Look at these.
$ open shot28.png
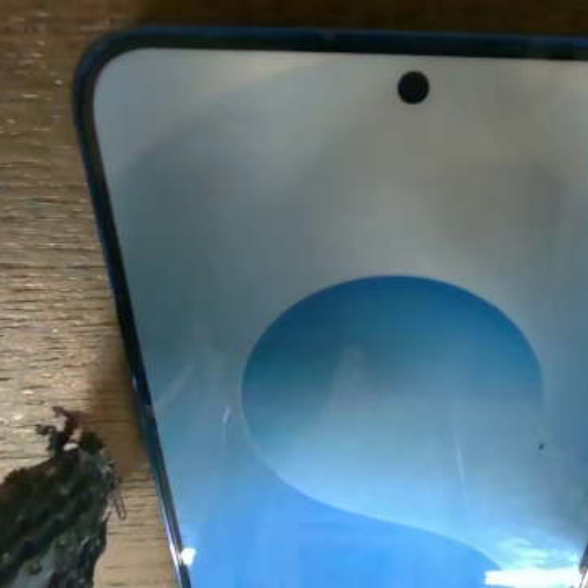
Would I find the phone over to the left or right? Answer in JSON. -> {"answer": "right"}
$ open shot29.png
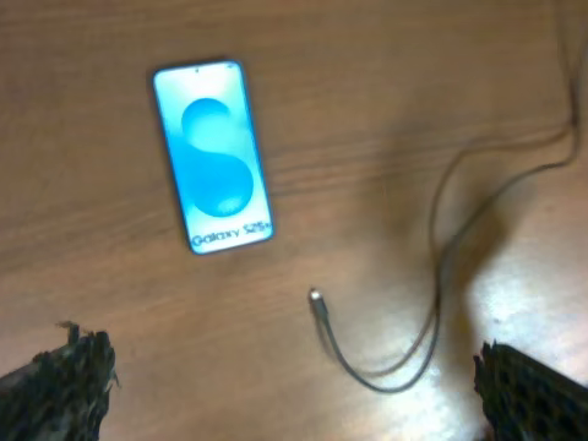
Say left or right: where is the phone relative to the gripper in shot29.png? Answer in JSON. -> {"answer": "left"}
